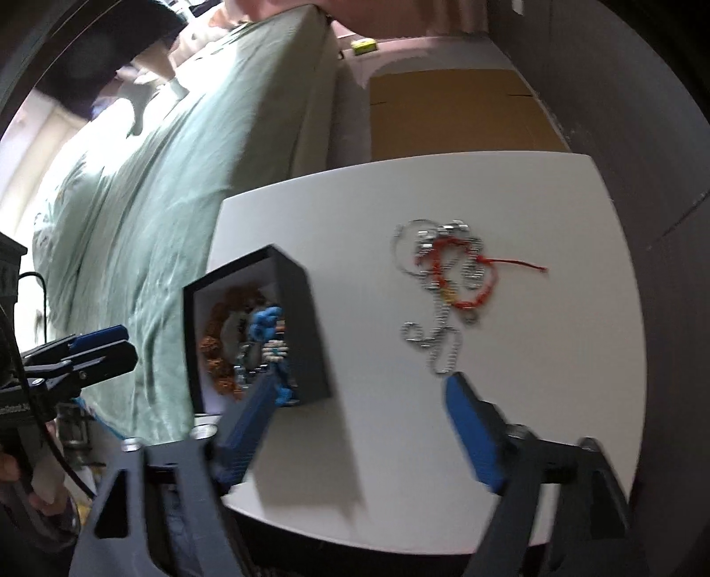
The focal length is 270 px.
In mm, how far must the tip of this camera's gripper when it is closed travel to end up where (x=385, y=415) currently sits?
82

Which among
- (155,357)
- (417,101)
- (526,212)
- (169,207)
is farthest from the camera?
(417,101)

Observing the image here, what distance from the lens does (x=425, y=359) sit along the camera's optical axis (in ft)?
0.641

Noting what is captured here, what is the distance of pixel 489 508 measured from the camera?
149 millimetres

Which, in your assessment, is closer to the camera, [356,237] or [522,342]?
[522,342]

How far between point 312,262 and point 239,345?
0.320ft

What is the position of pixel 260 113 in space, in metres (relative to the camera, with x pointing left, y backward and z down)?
(0.176, -0.381, -0.344)

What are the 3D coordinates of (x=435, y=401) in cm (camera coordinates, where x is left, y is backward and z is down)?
(-5.6, -18.6, 7.0)

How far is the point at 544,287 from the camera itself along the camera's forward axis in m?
0.177

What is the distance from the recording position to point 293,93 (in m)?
0.491

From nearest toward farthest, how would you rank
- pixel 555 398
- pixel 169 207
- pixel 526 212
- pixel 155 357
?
pixel 555 398 → pixel 526 212 → pixel 155 357 → pixel 169 207

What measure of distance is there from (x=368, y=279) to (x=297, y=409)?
0.123 m

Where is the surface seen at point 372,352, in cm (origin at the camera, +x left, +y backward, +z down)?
(-1.1, -20.8, 3.6)

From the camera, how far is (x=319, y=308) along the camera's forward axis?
22.9 cm

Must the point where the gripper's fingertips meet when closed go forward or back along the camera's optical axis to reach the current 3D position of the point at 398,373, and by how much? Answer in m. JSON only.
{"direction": "forward", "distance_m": 0.070}

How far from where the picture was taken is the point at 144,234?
358 millimetres

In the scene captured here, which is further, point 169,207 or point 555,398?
point 169,207

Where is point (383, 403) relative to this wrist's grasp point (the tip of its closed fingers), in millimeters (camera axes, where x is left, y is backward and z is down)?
(-18, -67, 37)

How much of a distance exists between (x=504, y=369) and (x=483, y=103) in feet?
3.315

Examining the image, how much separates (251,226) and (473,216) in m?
0.223

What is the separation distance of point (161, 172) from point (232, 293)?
17.04 inches

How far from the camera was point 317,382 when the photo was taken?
0.627ft

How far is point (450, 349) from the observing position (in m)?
0.192

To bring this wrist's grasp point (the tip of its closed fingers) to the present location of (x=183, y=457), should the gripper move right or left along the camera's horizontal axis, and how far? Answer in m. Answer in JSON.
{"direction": "left", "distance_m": 0.052}

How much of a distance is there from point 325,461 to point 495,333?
0.168 m

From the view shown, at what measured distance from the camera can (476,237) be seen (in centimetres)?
20.3

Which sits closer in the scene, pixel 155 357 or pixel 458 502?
pixel 458 502
